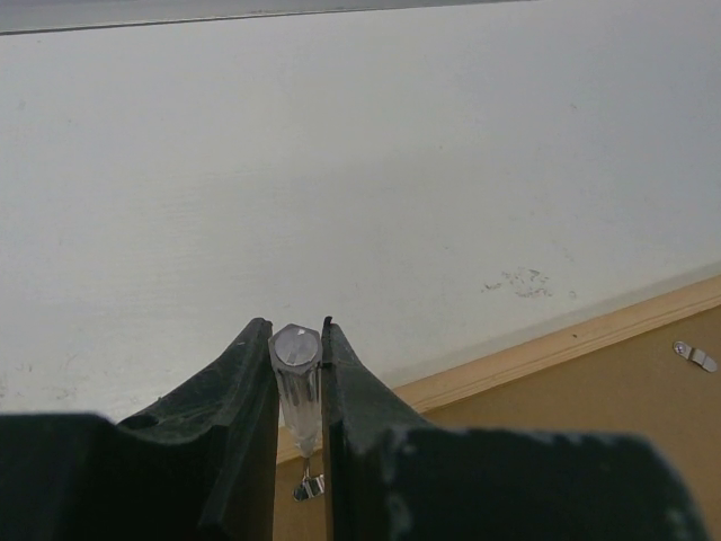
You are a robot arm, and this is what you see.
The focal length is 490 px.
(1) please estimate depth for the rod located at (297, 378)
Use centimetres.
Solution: approximately 11.0 cm
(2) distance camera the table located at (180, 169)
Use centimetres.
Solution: approximately 27.7 cm
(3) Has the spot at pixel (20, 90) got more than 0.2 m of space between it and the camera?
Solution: yes
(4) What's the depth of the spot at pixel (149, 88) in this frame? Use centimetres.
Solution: approximately 29.1 cm
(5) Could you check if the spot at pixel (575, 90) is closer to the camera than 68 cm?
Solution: yes
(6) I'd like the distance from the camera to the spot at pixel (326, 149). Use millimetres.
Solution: approximately 295 mm
